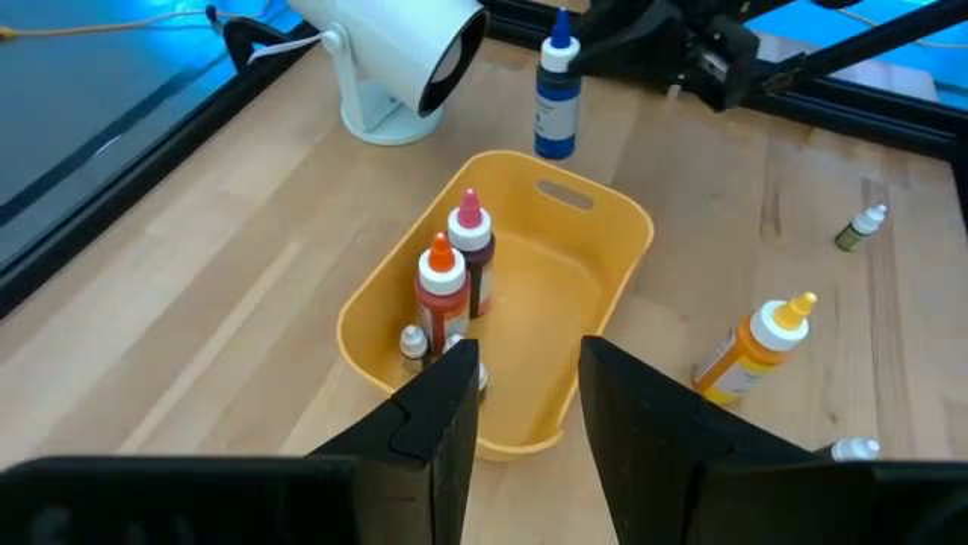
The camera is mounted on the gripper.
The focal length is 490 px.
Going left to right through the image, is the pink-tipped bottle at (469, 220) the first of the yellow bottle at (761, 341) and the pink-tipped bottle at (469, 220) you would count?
yes
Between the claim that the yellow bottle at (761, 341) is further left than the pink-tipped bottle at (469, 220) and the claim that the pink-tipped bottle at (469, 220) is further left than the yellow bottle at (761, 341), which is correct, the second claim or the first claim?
the second claim
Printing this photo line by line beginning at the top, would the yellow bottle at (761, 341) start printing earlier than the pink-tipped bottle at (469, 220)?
no
